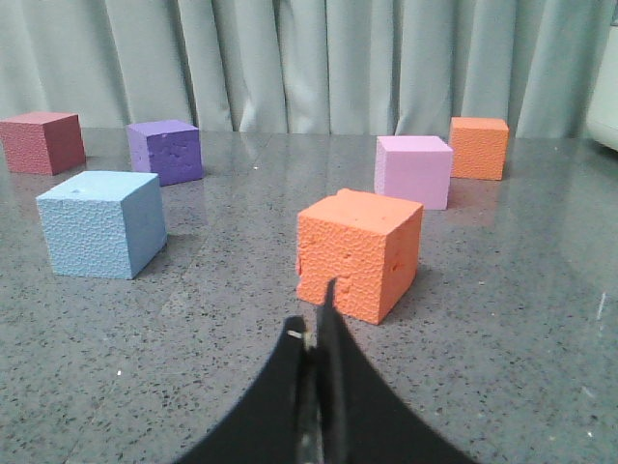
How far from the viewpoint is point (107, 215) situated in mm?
318

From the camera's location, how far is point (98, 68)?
2.466 ft

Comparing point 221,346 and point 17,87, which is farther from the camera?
point 17,87

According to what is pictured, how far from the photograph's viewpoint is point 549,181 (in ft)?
1.797

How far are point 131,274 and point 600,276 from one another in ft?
1.092

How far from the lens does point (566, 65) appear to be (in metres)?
0.705

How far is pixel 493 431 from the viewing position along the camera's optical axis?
21.4 cm

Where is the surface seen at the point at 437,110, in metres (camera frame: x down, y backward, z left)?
(-0.172, -0.746, -0.206)

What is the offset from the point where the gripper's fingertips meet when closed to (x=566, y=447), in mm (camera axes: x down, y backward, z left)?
(66, -90, -109)

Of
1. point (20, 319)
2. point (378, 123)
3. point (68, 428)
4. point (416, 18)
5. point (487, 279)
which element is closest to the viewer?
point (68, 428)

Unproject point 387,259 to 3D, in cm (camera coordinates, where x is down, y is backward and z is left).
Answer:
(2.2, -27.5, -4.7)

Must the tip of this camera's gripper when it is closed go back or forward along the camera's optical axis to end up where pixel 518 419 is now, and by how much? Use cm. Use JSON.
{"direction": "forward", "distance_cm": 10.5}

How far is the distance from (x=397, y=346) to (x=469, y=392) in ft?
0.151

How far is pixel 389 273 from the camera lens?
0.282 meters

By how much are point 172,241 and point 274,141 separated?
1.160 ft

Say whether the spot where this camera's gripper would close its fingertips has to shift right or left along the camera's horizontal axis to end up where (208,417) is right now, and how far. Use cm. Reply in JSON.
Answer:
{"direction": "left", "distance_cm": 4.8}

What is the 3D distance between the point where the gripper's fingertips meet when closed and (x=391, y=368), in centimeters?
14.9

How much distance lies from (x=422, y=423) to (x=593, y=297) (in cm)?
30.4

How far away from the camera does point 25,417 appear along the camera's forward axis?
0.725 feet

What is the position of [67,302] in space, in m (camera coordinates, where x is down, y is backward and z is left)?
(0.053, -0.311, 0.155)

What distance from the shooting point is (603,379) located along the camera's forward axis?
9.68 inches

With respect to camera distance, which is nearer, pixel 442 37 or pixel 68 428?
pixel 68 428

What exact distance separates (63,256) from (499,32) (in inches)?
25.41

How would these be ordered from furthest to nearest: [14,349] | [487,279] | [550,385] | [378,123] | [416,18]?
1. [378,123]
2. [416,18]
3. [487,279]
4. [14,349]
5. [550,385]

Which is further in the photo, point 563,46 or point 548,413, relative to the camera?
point 563,46

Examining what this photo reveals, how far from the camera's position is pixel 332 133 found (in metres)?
0.767

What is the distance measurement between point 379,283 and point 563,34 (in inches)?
23.82
